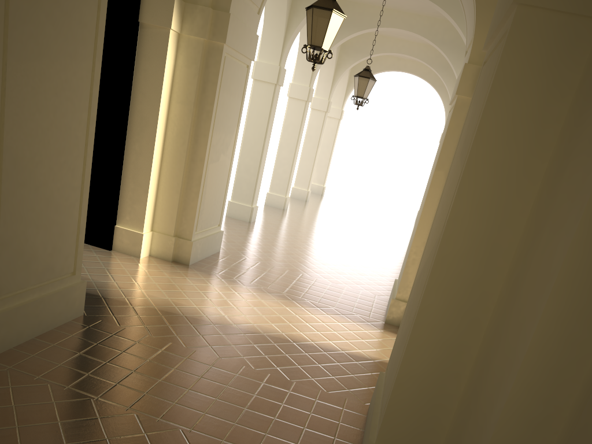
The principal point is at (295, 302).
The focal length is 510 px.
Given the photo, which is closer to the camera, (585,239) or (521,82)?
(585,239)

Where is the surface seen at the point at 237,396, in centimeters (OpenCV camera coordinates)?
(-59, 93, 506)

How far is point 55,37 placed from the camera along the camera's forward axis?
4.41 m

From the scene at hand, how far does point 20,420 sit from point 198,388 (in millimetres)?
1598

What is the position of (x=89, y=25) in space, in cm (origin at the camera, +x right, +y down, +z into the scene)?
(-195, -263, 479)

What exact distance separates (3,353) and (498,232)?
14.7 feet

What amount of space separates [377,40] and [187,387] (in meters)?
18.0

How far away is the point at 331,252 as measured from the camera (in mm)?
12526

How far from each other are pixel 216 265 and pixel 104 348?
13.4 ft

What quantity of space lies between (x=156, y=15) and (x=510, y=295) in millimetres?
6875

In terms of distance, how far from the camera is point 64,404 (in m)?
4.28

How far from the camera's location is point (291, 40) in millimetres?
12511

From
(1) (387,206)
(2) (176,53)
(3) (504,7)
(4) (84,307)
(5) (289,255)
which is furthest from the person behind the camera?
(1) (387,206)

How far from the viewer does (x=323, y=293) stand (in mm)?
9063

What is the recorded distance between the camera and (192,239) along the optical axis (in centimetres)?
878

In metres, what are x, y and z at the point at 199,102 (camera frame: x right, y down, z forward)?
(-1.54, -3.21, 8.09)

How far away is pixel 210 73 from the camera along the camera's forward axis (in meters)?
7.93

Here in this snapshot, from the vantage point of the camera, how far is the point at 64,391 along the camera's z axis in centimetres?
446

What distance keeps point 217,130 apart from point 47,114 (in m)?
4.16

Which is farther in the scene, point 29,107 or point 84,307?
point 84,307

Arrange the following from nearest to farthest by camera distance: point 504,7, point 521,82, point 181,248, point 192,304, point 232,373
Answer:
point 521,82 → point 504,7 → point 232,373 → point 192,304 → point 181,248

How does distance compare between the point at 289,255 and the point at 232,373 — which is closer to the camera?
the point at 232,373

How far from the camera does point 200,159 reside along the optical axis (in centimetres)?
834
